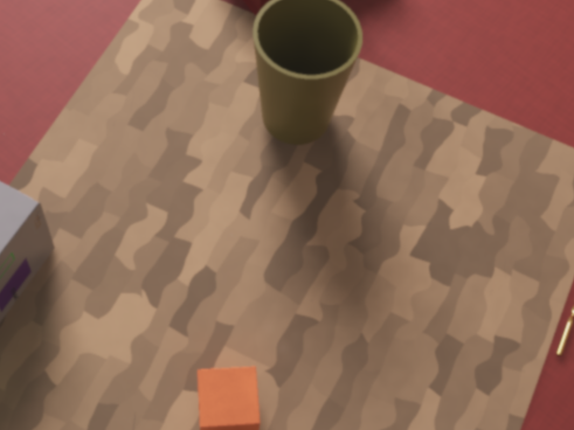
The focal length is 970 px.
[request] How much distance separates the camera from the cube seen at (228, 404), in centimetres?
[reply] 60.0 centimetres
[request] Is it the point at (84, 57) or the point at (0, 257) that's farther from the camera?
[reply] the point at (84, 57)
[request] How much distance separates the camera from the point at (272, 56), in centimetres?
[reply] 70.9 centimetres
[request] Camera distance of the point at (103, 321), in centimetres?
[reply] 65.7 centimetres
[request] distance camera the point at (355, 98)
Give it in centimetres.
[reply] 75.6 centimetres
